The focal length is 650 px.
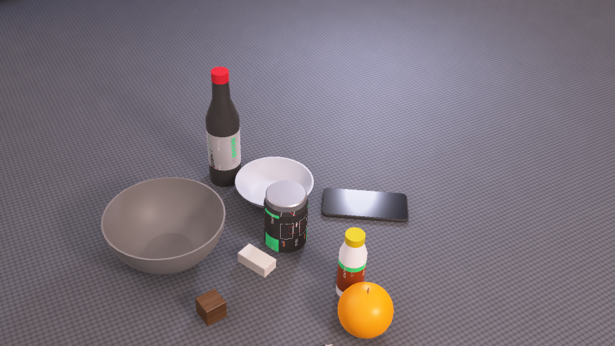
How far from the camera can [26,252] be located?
3.540ft

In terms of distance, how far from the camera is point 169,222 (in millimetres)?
1130

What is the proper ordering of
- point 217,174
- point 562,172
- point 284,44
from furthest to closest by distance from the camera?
point 284,44 > point 562,172 > point 217,174

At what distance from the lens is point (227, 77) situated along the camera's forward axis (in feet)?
3.63

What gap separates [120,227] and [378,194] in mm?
463

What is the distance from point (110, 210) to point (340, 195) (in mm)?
406

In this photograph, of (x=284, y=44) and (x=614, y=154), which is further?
(x=284, y=44)

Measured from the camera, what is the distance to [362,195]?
1.21 m

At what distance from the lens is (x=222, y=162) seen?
3.902 feet

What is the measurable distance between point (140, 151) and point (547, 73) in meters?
0.99

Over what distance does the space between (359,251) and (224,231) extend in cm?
27.8

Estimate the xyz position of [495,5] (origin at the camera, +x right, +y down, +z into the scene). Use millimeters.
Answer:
(548, -486, 1901)

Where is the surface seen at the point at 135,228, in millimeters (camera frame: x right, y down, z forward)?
(-290, 93, 1104)

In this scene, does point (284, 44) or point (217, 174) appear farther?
point (284, 44)

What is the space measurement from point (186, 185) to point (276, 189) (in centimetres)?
16.7

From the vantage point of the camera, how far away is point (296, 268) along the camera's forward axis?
1.07 m

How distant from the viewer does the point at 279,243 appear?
107.9 cm

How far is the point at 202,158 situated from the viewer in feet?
4.24

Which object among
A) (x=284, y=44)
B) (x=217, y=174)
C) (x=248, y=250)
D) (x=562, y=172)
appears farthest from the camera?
(x=284, y=44)

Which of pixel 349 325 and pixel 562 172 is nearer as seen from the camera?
pixel 349 325

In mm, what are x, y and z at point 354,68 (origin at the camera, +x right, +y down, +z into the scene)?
(114, -255, 1590)

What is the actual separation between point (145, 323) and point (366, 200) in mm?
449

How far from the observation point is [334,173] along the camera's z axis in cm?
127.0
